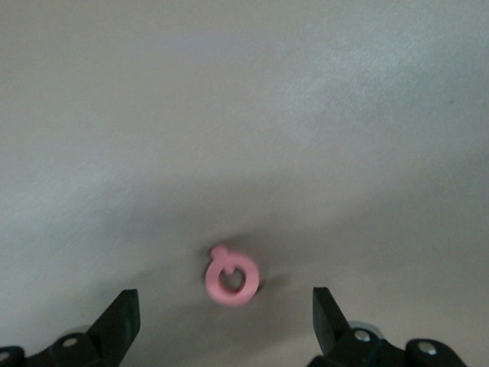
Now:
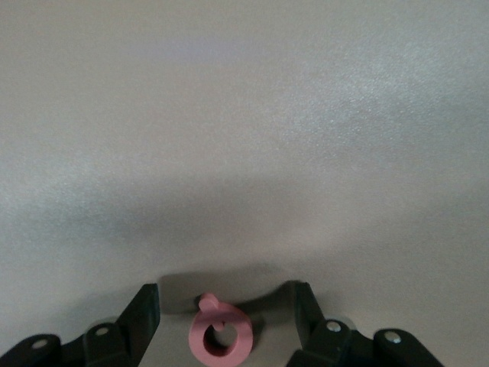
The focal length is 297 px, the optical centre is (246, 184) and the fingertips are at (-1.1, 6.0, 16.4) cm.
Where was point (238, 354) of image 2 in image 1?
[247, 291]
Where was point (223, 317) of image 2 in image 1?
[233, 262]
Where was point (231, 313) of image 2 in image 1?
[240, 259]
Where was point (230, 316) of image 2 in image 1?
[239, 261]
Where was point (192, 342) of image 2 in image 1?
[209, 284]
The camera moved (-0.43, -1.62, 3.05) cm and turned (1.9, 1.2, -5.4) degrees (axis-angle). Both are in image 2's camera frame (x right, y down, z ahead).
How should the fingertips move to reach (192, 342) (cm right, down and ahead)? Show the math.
Same point in image 1: (209, 284)
Lens distortion: small
Without the rotation = (209, 284) rotated by (-1.9, -1.2, 5.4) degrees = (192, 291)
Parallax in y = 291 - 342 = -51 px
Pixels from centre = 291 - 184 = 107 px
Depth = (focal length · move down - pixels from centre · move ahead) / parallax = (297 · (-1.62) - 107 · 3.05) / (-51) = (-481.14 - 326.35) / (-51) = -807.49 / (-51) = 15.8 cm
Right of the camera = (x - centre x) · depth / focal length = (192 - 246) · 15.8 / 297 = -2.9 cm
Down from the camera = (y - centre y) · depth / focal length = (342 - 184) · 15.8 / 297 = 8.4 cm
From the fingertips = (right, down, depth) - fingertips = (-2.9, 8.4, 15.8) - (-1.1, 6.0, 16.4) = (-1.8, 2.4, -0.6) cm
Would closing now pinch that exact spot? no
